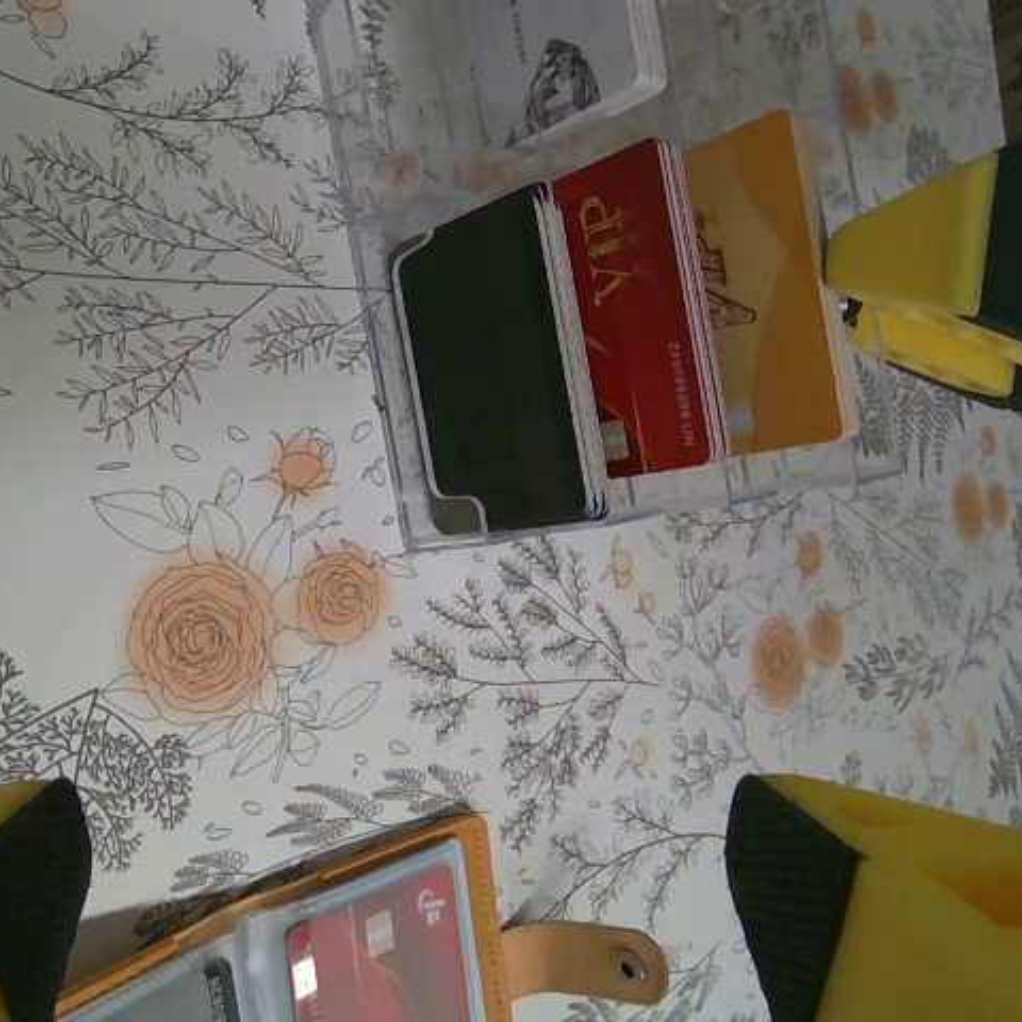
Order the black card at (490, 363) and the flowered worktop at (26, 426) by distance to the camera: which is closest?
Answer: the flowered worktop
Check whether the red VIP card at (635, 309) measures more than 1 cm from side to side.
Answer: yep
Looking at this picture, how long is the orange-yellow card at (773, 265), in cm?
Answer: about 8.5 cm
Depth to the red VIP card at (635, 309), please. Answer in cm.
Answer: about 21.7 cm
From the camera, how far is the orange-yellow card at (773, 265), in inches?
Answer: about 8.3 in
